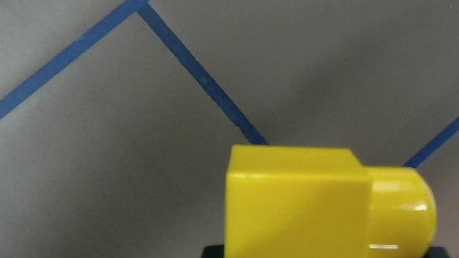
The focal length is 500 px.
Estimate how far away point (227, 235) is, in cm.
12.9
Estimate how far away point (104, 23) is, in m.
0.352
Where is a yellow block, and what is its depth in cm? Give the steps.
Pixel: (313, 216)
Edge pixels: (225, 245), (423, 251)
Size in the image = sqrt((423 - 225)^2 + (251 - 245)^2) = 198 px
Actual size ≈ 5.5 cm
Distance from the camera = focal length * actual size / size in the image = 500 * 5.5 / 198 = 13.9 cm
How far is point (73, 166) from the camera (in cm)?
36.0
